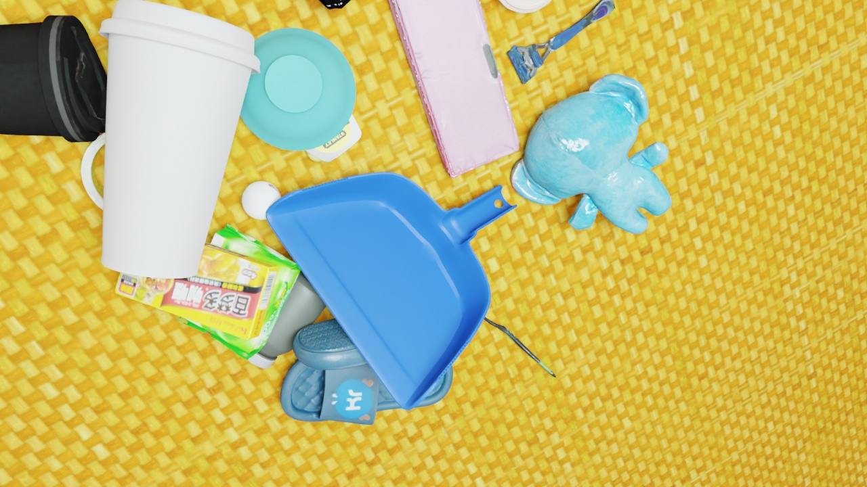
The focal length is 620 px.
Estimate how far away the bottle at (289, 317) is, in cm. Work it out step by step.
Opposite edges: (308, 282), (258, 367)
True size ≈ 10.9 cm
Size in pixels = √((308 - 258)² + (367 - 282)²) = 99 px
Distance from the camera = focal length × true size / size in pixels = 620 × 10.9 / 99 = 68.3 cm
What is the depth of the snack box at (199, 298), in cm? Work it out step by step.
Opposite edges: (119, 275), (262, 323)
True size ≈ 15.1 cm
Size in pixels = √((262 - 119)² + (323 - 275)²) = 151 px
Distance from the camera = focal length × true size / size in pixels = 620 × 15.1 / 151 = 62.0 cm
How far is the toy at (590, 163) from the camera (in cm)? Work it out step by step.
Opposite edges: (523, 152), (669, 152)
True size ≈ 16.8 cm
Size in pixels = 669 - 523 = 146 px
Distance from the camera = focal length × true size / size in pixels = 620 × 16.8 / 146 = 71.3 cm
